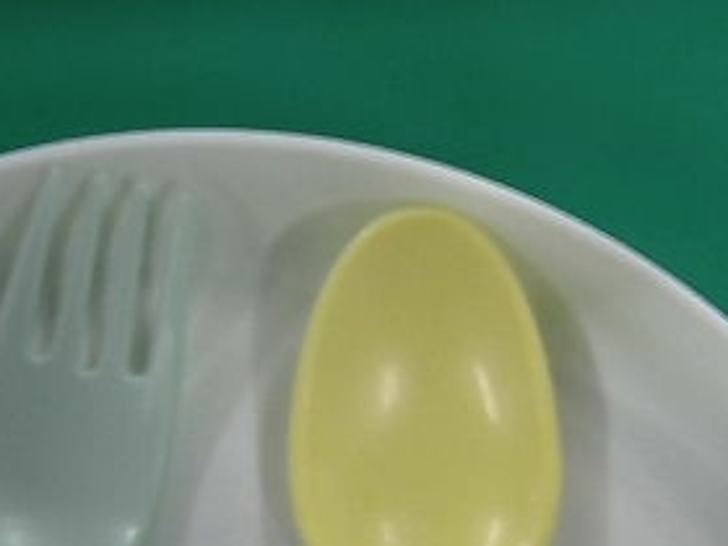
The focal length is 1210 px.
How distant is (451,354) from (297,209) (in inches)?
1.02

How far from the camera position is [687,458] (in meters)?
0.151

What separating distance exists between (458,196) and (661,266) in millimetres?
38

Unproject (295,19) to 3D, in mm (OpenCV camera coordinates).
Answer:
(-9, -35, 167)

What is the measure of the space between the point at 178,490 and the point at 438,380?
0.037 metres

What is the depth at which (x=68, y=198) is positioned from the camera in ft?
0.477

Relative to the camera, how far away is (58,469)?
149 millimetres

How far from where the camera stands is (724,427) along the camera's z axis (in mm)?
146

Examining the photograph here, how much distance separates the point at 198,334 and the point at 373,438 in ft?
0.087

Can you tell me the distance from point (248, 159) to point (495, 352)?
38mm

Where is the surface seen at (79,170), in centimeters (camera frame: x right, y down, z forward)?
(-3.4, -1.2, 14.4)

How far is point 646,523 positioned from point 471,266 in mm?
40

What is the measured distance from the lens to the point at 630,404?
15.2 cm

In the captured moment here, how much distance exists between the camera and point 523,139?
16.6cm

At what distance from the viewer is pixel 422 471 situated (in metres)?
0.147

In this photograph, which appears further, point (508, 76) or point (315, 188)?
point (508, 76)

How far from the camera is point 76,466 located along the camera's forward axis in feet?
0.490

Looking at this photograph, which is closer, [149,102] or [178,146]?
[178,146]

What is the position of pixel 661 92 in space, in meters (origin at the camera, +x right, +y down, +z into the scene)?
(0.041, -0.025, 0.166)

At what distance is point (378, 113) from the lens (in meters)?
0.166

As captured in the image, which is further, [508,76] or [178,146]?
[508,76]
